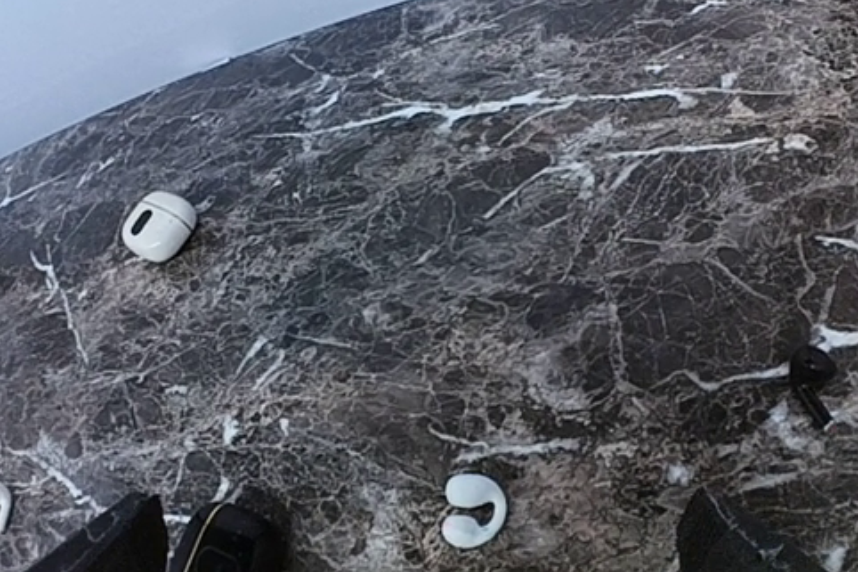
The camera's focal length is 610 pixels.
What is the current distance between the fingertips and the white charging case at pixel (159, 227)? Give it in centimetres.
30.5 centimeters
What is the current distance between the fingertips and the white hook-shaped bud at pixel (0, 498)? Give it in centimetres.
32.9 centimeters
What is the current distance between the fingertips and the black earbud at pixel (812, 367)? Give it in centimetres.
16.8 centimeters
What is the current distance between the fingertips and the white earbud at pixel (467, 489)? Give it in centimetres.
12.4 centimeters
